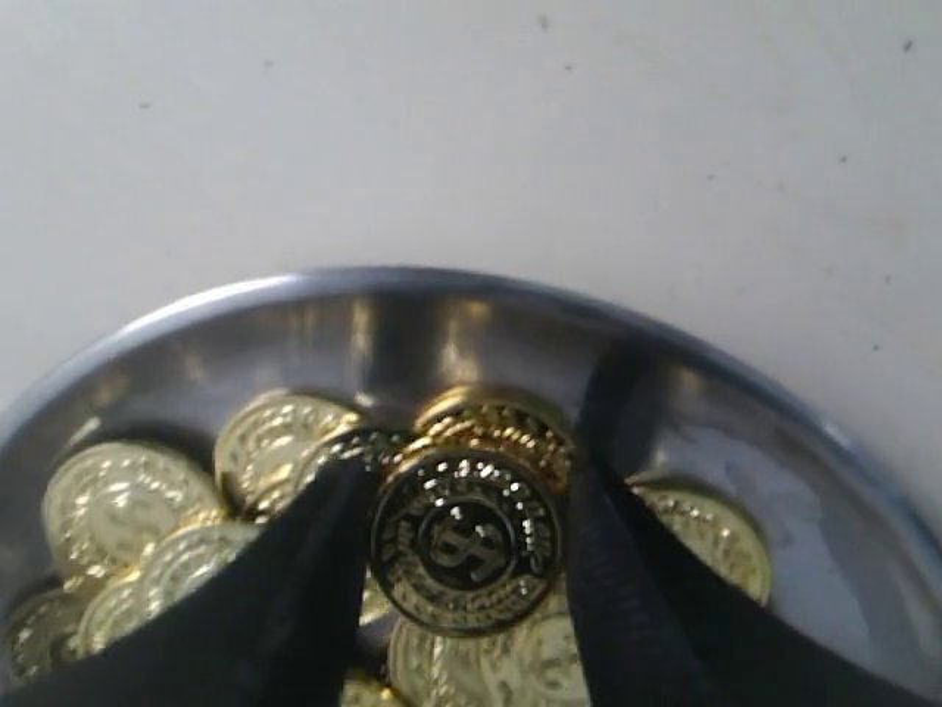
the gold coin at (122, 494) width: 2.1 centimetres.
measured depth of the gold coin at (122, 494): 13.4 centimetres.
